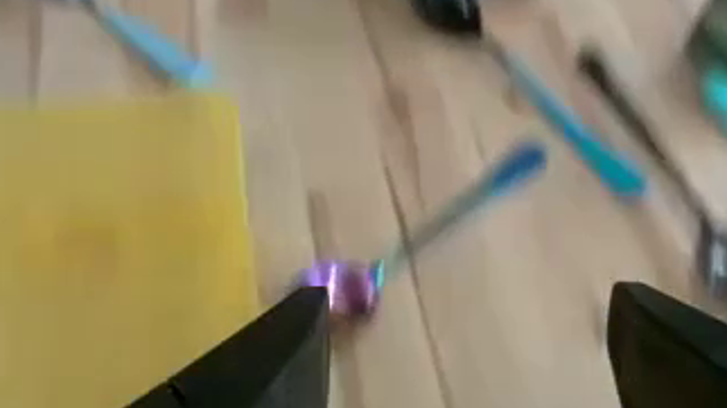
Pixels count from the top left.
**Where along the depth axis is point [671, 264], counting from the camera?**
0.363 meters

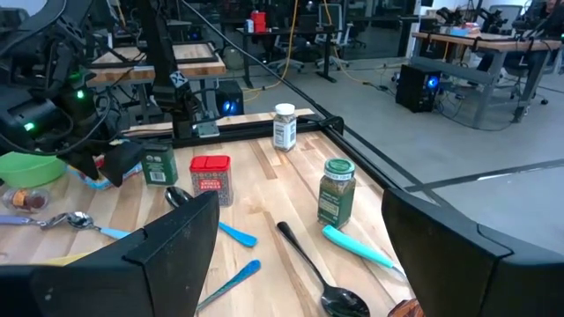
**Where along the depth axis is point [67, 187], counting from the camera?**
0.563 meters

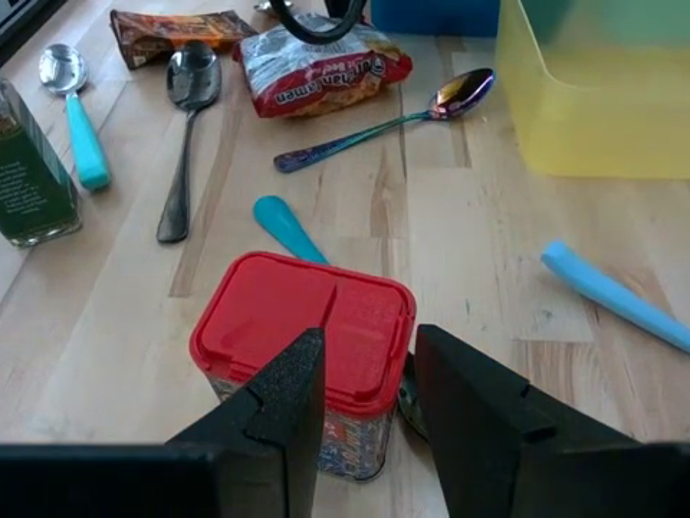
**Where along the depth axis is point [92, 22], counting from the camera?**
0.463 meters

